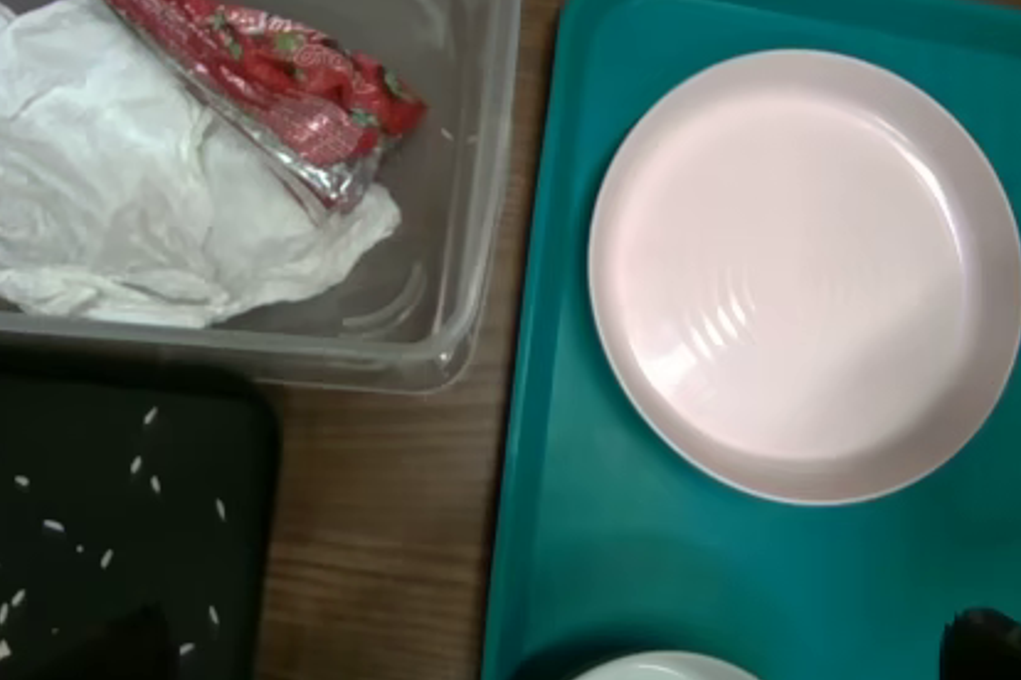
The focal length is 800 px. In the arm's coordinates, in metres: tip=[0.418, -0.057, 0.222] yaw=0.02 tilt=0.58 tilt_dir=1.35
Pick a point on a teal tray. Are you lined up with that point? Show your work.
Teal tray: pixel (649, 560)
Going straight down, the gripper lands at: (468, 503)
Offset right in the image ≈ 0.074 m
Offset up in the image ≈ -0.022 m
Image right, in the arm's axes = (cos(yaw), sin(yaw)) = (cos(0.02), sin(0.02)) = (1.000, 0.020)
Image up, in the arm's axes = (-sin(yaw), cos(yaw)) = (-0.020, 1.000)
Move = offset right × image right + offset up × image up = 0.074 × (1.000, 0.020) + (-0.022) × (-0.020, 1.000) = (0.074, -0.021) m
New position = tip + move = (0.418, -0.057) + (0.074, -0.021) = (0.492, -0.078) m
Distance to move = √(0.074² + (-0.021)²) = 0.077 m
Lined up (within 0.02 m)? 0.077 ≥ 0.02, so no
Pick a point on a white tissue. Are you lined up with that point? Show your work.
White tissue: pixel (48, 178)
Going straight down, the gripper lands at: (468, 503)
Offset right in the image ≈ -0.151 m
Offset up in the image ≈ 0.115 m
Image right, in the arm's axes = (cos(yaw), sin(yaw)) = (cos(0.02), sin(0.02)) = (1.000, 0.020)
Image up, in the arm's axes = (-sin(yaw), cos(yaw)) = (-0.020, 1.000)
Move = offset right × image right + offset up × image up = -0.151 × (1.000, 0.020) + 0.115 × (-0.020, 1.000) = (-0.153, 0.112) m
New position = tip + move = (0.418, -0.057) + (-0.153, 0.112) = (0.265, 0.055) m
Distance to move = √((-0.153)² + 0.112²) = 0.190 m
Lined up (within 0.02 m)? 0.190 ≥ 0.02, so no
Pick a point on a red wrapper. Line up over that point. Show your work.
Red wrapper: pixel (309, 97)
Going straight down, the gripper lands at: (468, 503)
Offset right in the image ≈ -0.061 m
Offset up in the image ≈ 0.146 m
Image right, in the arm's axes = (cos(yaw), sin(yaw)) = (cos(0.02), sin(0.02)) = (1.000, 0.020)
Image up, in the arm's axes = (-sin(yaw), cos(yaw)) = (-0.020, 1.000)
Move = offset right × image right + offset up × image up = -0.061 × (1.000, 0.020) + 0.146 × (-0.020, 1.000) = (-0.064, 0.145) m
New position = tip + move = (0.418, -0.057) + (-0.064, 0.145) = (0.354, 0.088) m
Distance to move = √((-0.064)² + 0.145²) = 0.158 m
Lined up before moving (within 0.02 m)? 0.158 ≥ 0.02, so no
